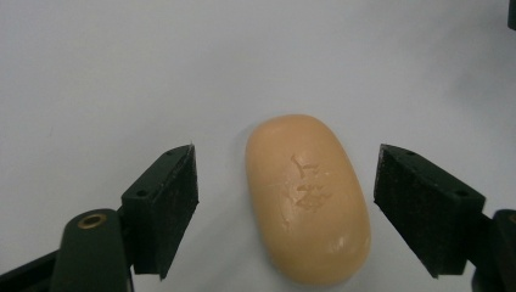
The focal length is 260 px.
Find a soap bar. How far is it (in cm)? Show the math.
Location: (307, 197)
Endpoints: (254, 213), (359, 187)
Apparent span = sqrt((359 - 254)^2 + (213 - 187)^2) = 108 px
Physical span ≈ 5.5 cm
Distance from the camera = focal length * physical span / apparent span = 260 * 5.5 / 108 = 13.2 cm
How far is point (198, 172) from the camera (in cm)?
15.8
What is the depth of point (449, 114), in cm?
17.7
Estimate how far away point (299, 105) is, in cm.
18.0
